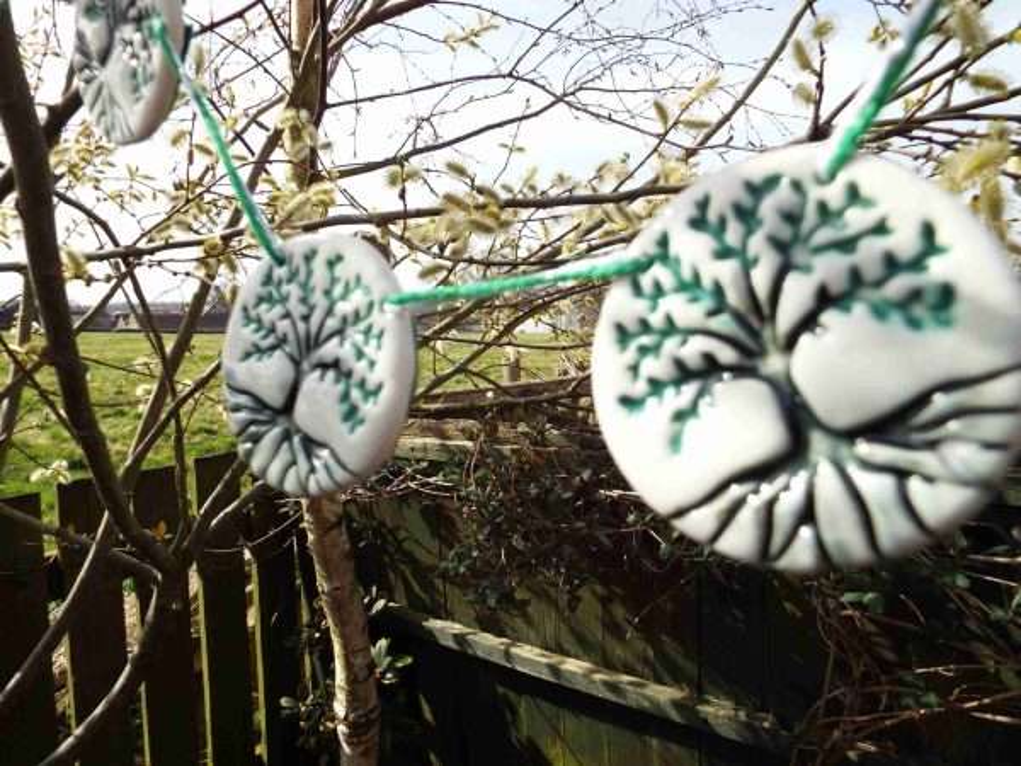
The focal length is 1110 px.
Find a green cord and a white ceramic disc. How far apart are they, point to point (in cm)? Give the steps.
Green cord: at (528, 280), depth ≈ 27.2 cm
White ceramic disc: at (319, 366), depth ≈ 30.1 cm
Gap in the image plane ≈ 6.0 cm
Depth gap = 30.1 − 27.2 = 2.9 cm
Distance = √(gap in the image plane² + depth gap²) = √(6.0² + 2.9²) = 6.7 cm
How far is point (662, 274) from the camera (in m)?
0.26
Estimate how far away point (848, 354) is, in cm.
24.6
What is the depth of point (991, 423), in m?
0.24
